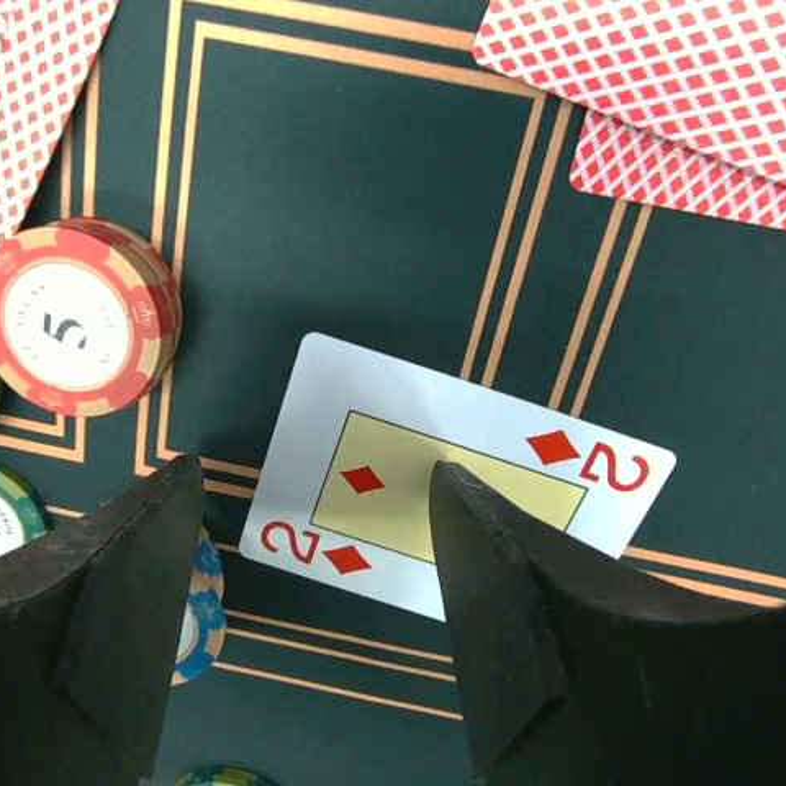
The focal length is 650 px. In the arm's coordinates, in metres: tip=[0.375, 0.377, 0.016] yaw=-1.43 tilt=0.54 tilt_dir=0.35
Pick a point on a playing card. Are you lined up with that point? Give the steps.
Playing card: at (367, 421)
Going straight down, the gripper lands at: (318, 464)
Error right in the picture ~ 0.012 m
Error up in the picture ~ 0.011 m
Picture right, in the arm's axes = (cos(yaw), sin(yaw)) = (cos(-1.43), sin(-1.43)) = (0.140, -0.990)
Picture up, in the arm's axes = (-sin(yaw), cos(yaw)) = (0.990, 0.140)
Move = error right * picture right + error up * picture up = 0.012 * (0.140, -0.990) + 0.011 * (0.990, 0.140) = (0.013, -0.010) m
Target = tip + move = (0.375, 0.377) + (0.013, -0.010) = (0.388, 0.367) m
Distance to move = sqrt(0.013**2 + (-0.010)**2) = 0.016 m
Lined up (within 0.02 m)? 0.016 < 0.02, so yes
